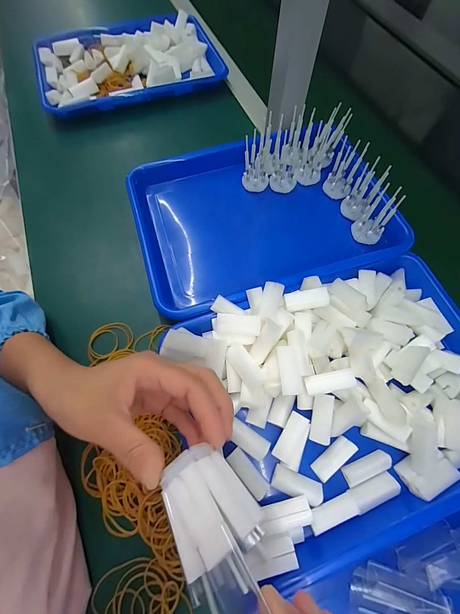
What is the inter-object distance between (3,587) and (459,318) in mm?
447

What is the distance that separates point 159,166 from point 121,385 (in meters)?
0.336

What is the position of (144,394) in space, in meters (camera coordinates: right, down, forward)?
(-0.068, 0.069, 0.220)

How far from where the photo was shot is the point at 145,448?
0.560 ft

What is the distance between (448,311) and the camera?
31.9 centimetres

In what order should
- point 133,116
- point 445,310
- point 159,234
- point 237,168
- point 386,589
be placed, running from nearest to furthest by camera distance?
point 386,589, point 445,310, point 159,234, point 237,168, point 133,116

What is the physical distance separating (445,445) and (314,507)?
142 mm

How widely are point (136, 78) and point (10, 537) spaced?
0.667 m

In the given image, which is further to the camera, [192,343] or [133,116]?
[133,116]

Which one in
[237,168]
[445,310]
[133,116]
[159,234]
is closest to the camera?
[445,310]

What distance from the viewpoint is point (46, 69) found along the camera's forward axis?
52.0 cm

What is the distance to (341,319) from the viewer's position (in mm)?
295

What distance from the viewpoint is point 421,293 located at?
333 millimetres

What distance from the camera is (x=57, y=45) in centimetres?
53.4

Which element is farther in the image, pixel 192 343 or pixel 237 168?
pixel 237 168

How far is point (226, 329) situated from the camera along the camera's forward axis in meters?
0.281

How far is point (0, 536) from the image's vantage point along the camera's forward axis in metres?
0.170

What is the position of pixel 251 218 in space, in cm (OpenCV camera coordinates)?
(3.2, -13.2, 41.2)

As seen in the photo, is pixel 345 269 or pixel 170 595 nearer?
pixel 170 595

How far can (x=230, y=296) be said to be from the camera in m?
0.314

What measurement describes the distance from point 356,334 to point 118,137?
508 millimetres

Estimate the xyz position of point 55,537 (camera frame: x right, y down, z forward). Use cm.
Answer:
(-12.8, 17.0, 20.4)

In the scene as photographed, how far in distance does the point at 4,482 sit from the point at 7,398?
0.059 m
